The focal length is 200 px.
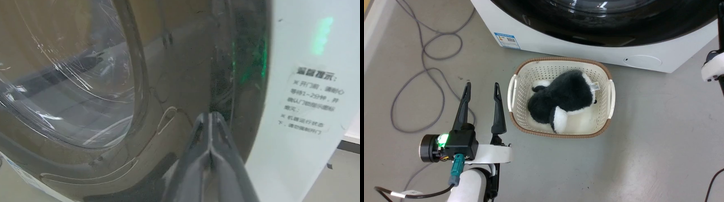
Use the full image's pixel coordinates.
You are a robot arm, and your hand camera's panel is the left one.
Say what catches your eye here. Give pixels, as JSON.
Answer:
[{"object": "printed notice", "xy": [314, 100]}]

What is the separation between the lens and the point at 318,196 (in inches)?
21.19

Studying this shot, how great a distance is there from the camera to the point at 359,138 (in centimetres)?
61.1

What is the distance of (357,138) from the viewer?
0.613 meters

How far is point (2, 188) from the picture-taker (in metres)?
0.578
